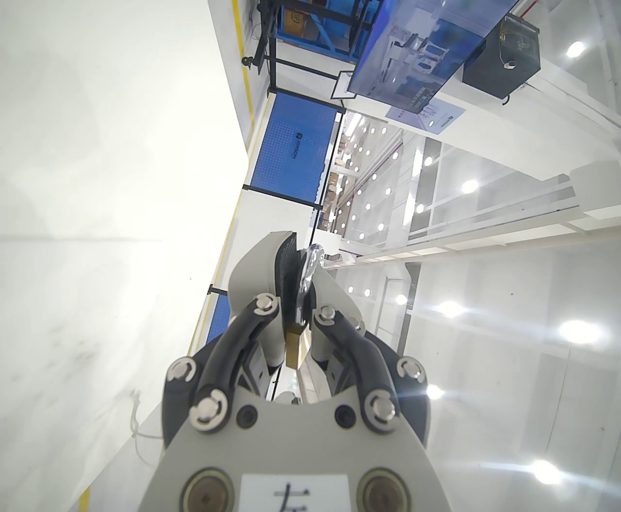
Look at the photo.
Prompt: Can you tell if the spot at pixel (338, 226) is closer to the camera than the spot at pixel (308, 101)?
A) No B) Yes
Response: A

Prompt: Distance, the spot at pixel (338, 226) to the spot at pixel (199, 285)?
A) 49 feet B) 92 feet C) 26 feet
Response: C

Prompt: What's the distance from my viewpoint to the spot at pixel (305, 53)?
A) 9 feet B) 17 feet
Response: A

Prompt: How far away does the spot at pixel (473, 451) sit from the point where this was shot?
A) 21 feet B) 13 feet
Response: B

Prompt: Which has more distance from the camera: the spot at pixel (121, 84) or the spot at pixel (199, 285)?
A) the spot at pixel (199, 285) B) the spot at pixel (121, 84)
Response: A

Prompt: What's the 3D distance the spot at pixel (308, 101) to the spot at pixel (473, 451)?
A) 15 feet B) 10 feet C) 23 feet
Response: C

